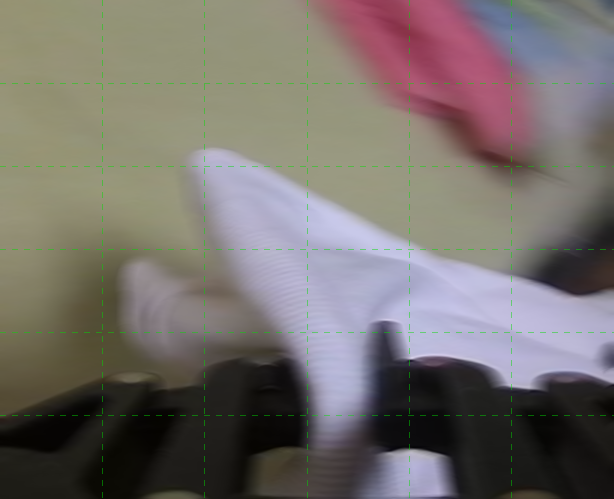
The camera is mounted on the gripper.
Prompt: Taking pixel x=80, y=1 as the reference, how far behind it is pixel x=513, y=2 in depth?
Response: 0.224 m

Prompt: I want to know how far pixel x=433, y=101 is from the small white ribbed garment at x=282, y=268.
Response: 0.484 m

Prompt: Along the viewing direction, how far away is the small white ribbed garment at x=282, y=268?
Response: 0.130 m

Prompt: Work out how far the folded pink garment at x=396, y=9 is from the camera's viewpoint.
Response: 0.572 m

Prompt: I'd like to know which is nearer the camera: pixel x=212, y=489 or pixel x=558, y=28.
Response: Pixel x=212, y=489

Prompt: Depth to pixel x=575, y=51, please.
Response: 0.675 m

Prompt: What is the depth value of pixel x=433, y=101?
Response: 0.572 m

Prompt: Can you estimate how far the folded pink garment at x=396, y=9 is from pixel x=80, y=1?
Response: 0.317 m

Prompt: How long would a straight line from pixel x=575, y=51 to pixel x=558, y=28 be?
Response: 0.043 m

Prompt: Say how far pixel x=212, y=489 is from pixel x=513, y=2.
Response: 0.695 m

